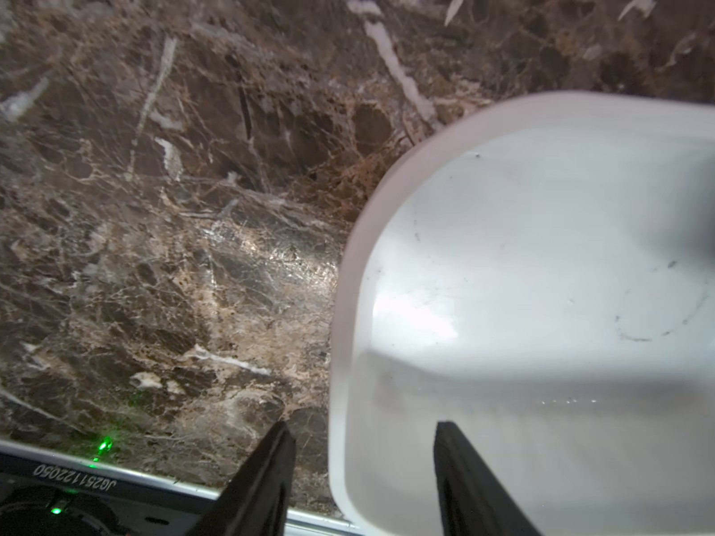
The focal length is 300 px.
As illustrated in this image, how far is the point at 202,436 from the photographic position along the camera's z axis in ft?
0.626

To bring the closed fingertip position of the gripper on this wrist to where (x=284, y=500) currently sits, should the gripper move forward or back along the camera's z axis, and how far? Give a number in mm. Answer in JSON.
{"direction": "back", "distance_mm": 21}

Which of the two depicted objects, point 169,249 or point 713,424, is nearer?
point 169,249

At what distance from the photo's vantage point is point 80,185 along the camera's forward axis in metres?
0.126

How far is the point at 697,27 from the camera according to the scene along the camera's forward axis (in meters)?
0.108

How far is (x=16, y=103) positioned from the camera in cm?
11.3

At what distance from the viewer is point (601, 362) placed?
0.173 metres

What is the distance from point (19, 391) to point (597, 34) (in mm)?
317

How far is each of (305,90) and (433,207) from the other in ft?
0.221

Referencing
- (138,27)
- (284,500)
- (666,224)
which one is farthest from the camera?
(666,224)

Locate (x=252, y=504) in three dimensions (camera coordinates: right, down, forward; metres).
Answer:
(-0.020, 0.043, 0.059)

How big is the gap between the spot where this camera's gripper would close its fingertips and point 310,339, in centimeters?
7.4

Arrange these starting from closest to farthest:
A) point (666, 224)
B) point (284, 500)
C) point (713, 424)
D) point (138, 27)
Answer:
1. point (284, 500)
2. point (138, 27)
3. point (666, 224)
4. point (713, 424)

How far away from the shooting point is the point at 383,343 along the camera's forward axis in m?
0.162

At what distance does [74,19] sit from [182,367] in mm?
144

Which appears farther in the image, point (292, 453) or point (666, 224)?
point (666, 224)

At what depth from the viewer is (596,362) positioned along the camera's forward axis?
172mm

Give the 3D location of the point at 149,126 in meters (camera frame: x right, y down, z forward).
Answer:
(-0.080, -0.051, 0.117)

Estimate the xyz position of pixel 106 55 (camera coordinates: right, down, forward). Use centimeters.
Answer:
(-8.8, -7.0, 10.8)

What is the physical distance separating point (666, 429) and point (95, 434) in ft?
1.101

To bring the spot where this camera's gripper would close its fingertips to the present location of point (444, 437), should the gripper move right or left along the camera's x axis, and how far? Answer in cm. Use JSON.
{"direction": "right", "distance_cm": 2.4}

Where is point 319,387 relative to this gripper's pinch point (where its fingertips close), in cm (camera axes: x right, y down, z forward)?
(-2.5, 1.5, 8.2)

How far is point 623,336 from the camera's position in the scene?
0.165m

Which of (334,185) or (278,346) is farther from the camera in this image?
(278,346)

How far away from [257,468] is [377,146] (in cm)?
10.9

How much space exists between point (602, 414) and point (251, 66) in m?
0.244

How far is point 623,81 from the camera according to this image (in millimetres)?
115
